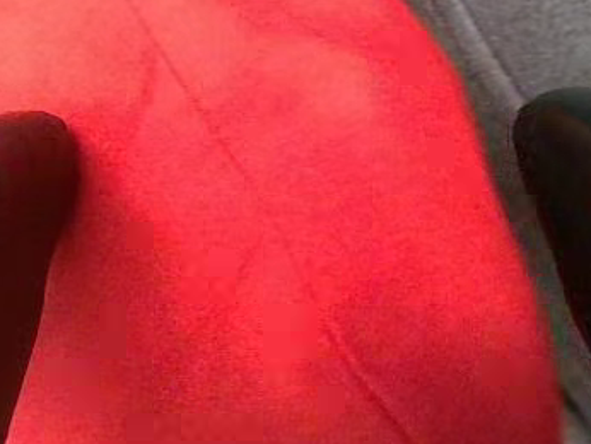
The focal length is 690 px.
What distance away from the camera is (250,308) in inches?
3.62

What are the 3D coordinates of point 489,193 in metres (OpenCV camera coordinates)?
(0.025, -0.004, 0.090)

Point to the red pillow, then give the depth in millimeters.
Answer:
(231, 186), 94 millimeters

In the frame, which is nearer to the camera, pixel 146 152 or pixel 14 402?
pixel 14 402

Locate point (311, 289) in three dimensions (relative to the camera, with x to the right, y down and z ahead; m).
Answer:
(0.002, 0.008, 0.087)

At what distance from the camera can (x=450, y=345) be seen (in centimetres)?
8.4

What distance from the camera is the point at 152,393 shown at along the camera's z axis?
10.3cm

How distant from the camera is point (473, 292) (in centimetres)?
8.5

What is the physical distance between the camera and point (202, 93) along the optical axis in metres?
0.099

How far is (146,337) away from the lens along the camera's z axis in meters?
0.099

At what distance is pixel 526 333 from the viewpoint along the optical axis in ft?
0.281

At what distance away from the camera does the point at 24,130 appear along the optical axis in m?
0.091

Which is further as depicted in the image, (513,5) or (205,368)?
(513,5)

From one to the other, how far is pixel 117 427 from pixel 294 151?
0.163 feet

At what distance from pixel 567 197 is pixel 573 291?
0.012 meters

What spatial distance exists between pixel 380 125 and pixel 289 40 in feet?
0.065

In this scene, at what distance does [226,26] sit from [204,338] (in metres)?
0.046
